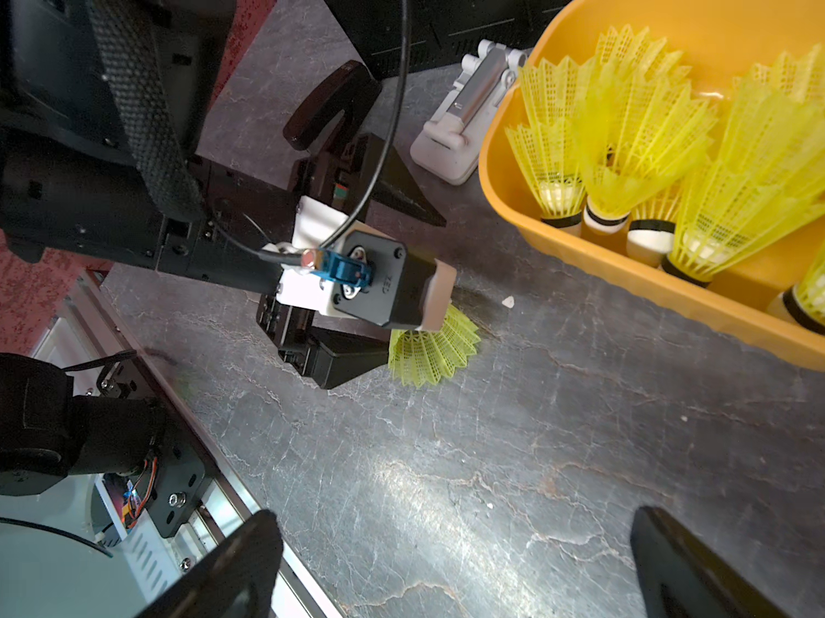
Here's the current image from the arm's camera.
Follow the gripper's pointing line: does it get within 2 inches of the boxed shuttlecocks located at (635, 130)? Reply YES or NO.
Answer: NO
What's the camera depth reading for the boxed shuttlecocks located at (635, 130)? (Unit: inches) A rough figure will do.
Answer: 8 inches
